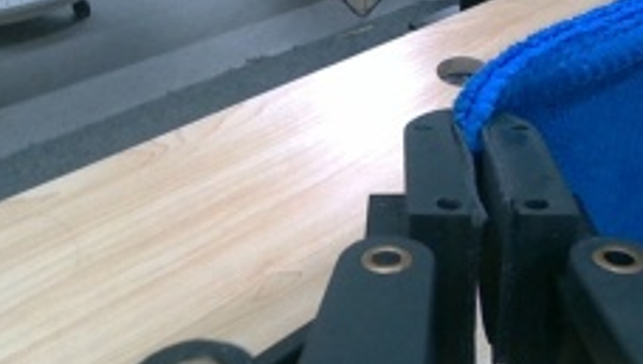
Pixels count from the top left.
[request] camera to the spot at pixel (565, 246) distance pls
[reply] ~7.4 centimetres
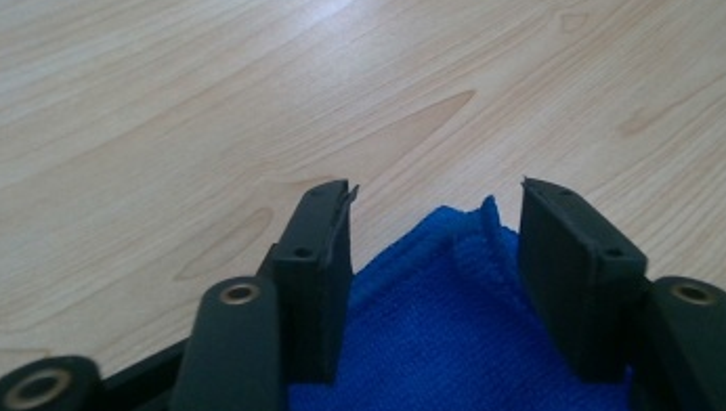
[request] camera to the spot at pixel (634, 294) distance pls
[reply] ~7.0 centimetres
